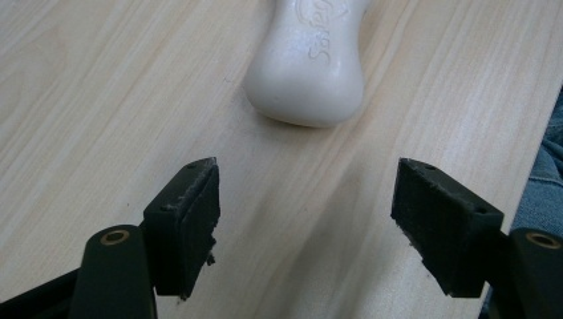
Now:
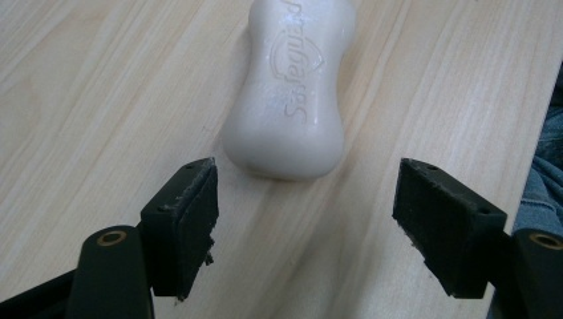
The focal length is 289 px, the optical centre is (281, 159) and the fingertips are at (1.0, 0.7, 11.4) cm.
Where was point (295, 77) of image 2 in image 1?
[319, 23]
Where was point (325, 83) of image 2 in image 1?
[349, 30]
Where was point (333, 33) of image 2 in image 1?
out of view
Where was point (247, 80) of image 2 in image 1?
[272, 27]
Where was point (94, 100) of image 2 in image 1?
[119, 50]
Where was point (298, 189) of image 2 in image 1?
[316, 138]
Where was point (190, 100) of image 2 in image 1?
[212, 52]
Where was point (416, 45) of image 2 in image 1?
[436, 9]
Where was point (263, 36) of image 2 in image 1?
out of view
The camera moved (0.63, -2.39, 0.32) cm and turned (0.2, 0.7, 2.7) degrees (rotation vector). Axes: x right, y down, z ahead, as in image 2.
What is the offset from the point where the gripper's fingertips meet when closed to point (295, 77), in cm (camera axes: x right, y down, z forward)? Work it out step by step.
In image 1: (319, 23)
Lens distortion: small
Without the rotation = (319, 23) rotated by (-0.2, -0.7, -2.7) degrees = (309, 23)
Parallax in y = 23 − 77 = -54 px
Pixels from centre = 23 − 159 = -136 px
Depth = (focal length × move down − pixels from centre × move ahead) ÷ parallax = (289 × (-2.39) − (-136) × 0.32) ÷ (-54) = (-690.71 − (-43.52)) ÷ (-54) = -647.19 ÷ (-54) = 12.0 cm
Right of the camera = (x − centre x) × depth ÷ focal length = (295 − 281) × 12.0 ÷ 289 = 0.6 cm
Down from the camera = (y − centre y) × depth ÷ focal length = (77 − 159) × 12.0 ÷ 289 = -3.4 cm
Offset = (right, down, depth) − fingertips = (0.6, -3.4, 12.0) − (1.0, 0.7, 11.4) = (-0.4, -4.1, 0.6) cm
If I closed now, would that point be between the fingertips? no
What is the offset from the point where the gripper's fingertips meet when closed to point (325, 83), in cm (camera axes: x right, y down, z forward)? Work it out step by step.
In image 1: (349, 30)
Lens distortion: small
Without the rotation = (349, 30) rotated by (-0.2, -0.7, -2.7) degrees = (339, 29)
Parallax in y = 29 − 83 = -54 px
Pixels from centre = 29 − 159 = -130 px
Depth = (focal length × move down − pixels from centre × move ahead) ÷ parallax = (289 × (-2.39) − (-130) × 0.32) ÷ (-54) = (-690.71 − (-41.6)) ÷ (-54) = -649.11 ÷ (-54) = 12.0 cm
Right of the camera = (x − centre x) × depth ÷ focal length = (325 − 281) × 12.0 ÷ 289 = 1.8 cm
Down from the camera = (y − centre y) × depth ÷ focal length = (83 − 159) × 12.0 ÷ 289 = -3.2 cm
Offset = (right, down, depth) − fingertips = (1.8, -3.2, 12.0) − (1.0, 0.7, 11.4) = (0.8, -3.9, 0.6) cm
If I closed now, would that point be between the fingertips? no
